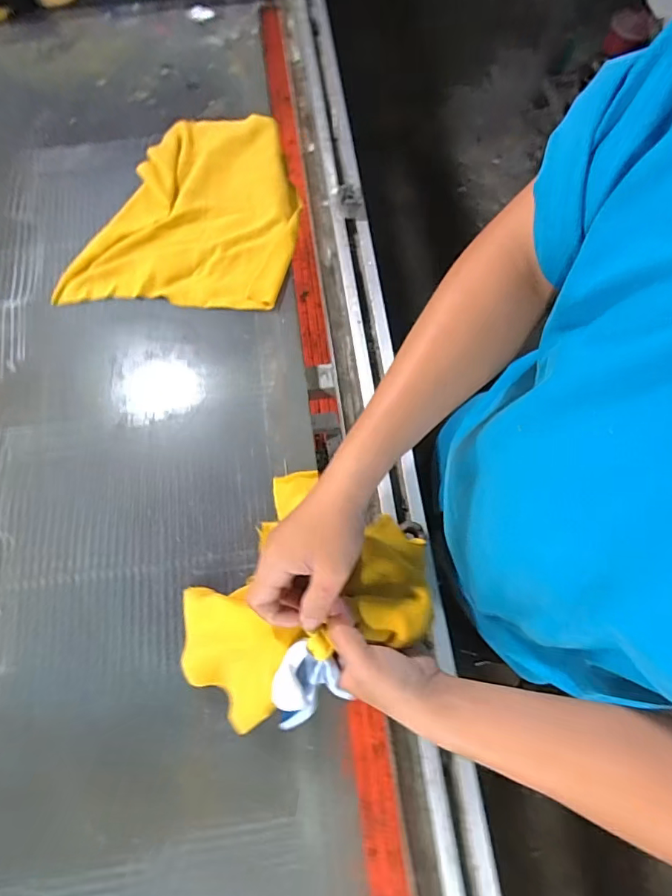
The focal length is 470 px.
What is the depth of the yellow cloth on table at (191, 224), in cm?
72.1
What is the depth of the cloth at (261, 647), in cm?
47.6
